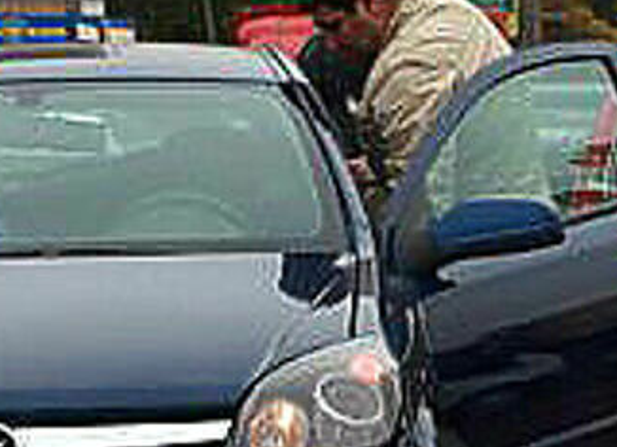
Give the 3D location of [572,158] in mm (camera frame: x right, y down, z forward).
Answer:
(682, -169, 9435)

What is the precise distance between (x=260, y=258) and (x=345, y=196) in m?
0.52

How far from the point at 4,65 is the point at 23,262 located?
122 cm

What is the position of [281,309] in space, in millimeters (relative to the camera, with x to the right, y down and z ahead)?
(-55, 172, 7293)

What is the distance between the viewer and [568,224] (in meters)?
8.98

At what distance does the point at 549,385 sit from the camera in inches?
341

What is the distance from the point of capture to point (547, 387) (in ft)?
28.4

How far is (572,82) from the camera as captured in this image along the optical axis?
31.4 ft

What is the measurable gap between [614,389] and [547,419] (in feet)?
1.06

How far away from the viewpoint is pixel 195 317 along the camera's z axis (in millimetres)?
7234

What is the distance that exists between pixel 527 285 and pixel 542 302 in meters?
0.07

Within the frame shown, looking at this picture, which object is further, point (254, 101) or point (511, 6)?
point (511, 6)

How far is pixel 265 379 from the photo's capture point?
699 centimetres

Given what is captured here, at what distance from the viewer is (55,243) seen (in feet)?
26.0

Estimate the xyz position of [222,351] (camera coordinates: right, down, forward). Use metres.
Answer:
(-0.17, 0.25, 7.05)

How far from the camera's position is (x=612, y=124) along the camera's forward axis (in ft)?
31.5

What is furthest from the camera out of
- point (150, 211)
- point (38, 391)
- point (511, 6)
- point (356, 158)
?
point (511, 6)

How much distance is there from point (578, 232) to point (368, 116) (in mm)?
973

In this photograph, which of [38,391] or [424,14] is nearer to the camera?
[38,391]

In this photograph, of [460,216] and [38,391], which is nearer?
[38,391]

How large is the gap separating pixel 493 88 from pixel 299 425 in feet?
6.81

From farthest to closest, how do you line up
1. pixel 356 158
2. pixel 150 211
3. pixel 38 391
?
pixel 356 158
pixel 150 211
pixel 38 391

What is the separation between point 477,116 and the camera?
8.88m
